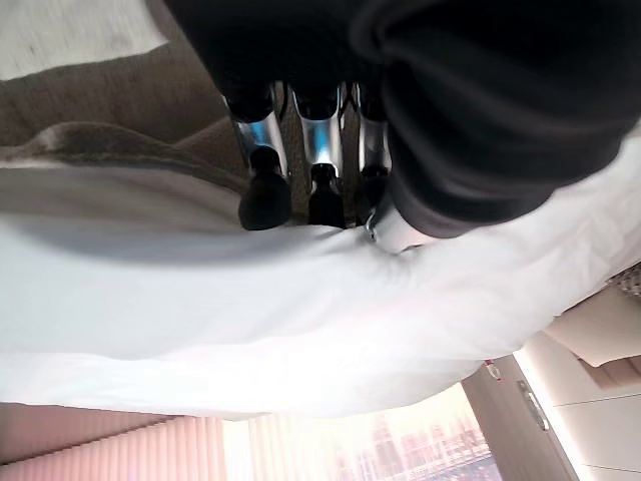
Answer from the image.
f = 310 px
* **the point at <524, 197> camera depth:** 8.7 centimetres
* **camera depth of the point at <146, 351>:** 16.0 centimetres
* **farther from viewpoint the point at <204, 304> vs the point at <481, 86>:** the point at <204, 304>
